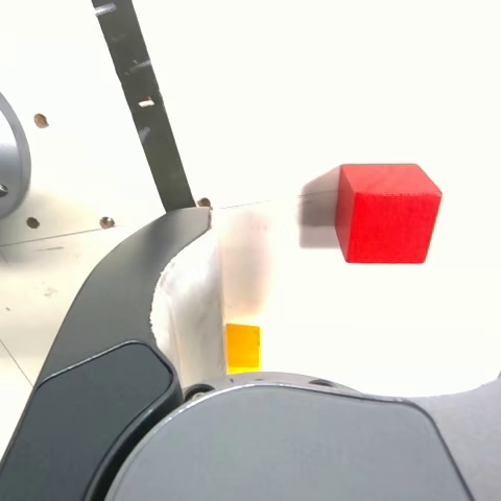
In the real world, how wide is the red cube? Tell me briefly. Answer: For the red cube, the width is 52mm.
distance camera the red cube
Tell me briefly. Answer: Relative to the camera, the red cube sits at a depth of 191mm.
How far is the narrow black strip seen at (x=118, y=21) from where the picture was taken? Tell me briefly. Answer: The range from the camera to the narrow black strip seen at (x=118, y=21) is 199mm.
